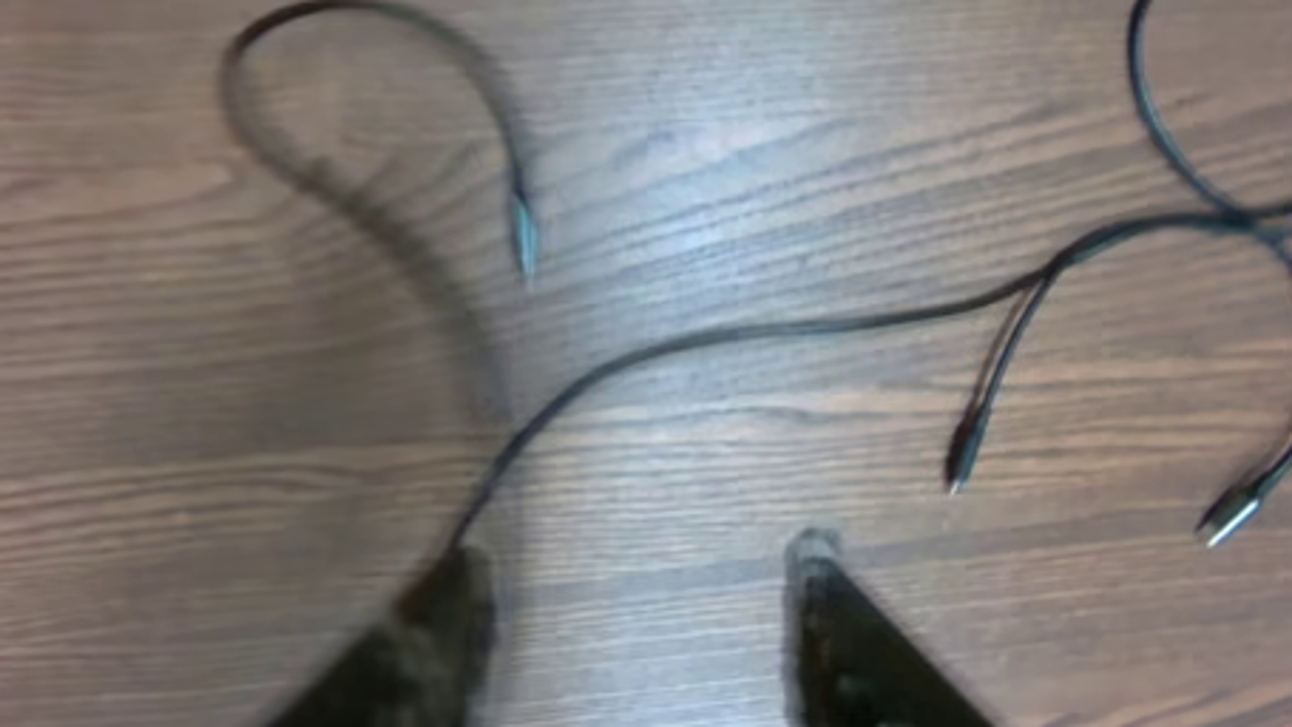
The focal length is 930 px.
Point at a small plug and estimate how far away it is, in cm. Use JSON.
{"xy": [1230, 509], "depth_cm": 42.9}
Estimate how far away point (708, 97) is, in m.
0.40
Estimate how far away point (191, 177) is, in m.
0.38
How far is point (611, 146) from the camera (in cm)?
40.0
